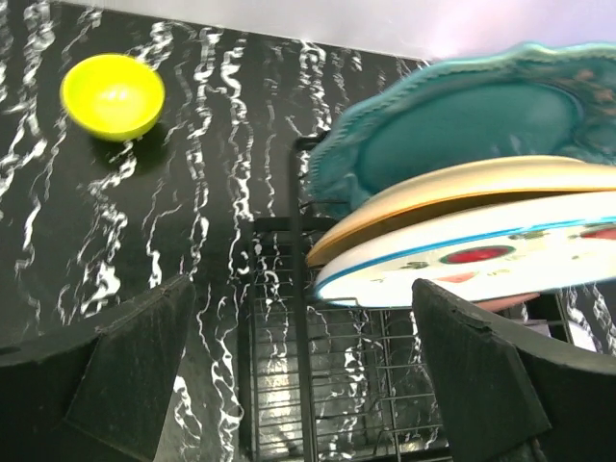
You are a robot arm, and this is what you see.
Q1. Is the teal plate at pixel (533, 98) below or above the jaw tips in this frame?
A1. Above

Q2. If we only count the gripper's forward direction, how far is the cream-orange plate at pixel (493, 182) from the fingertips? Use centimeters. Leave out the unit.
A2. 2.6

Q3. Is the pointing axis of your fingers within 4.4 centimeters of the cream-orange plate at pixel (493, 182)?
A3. Nope

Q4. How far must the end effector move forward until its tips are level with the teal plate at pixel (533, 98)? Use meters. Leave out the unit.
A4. 0.100

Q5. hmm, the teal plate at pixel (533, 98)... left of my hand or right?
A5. right

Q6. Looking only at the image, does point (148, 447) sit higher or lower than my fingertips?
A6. Lower

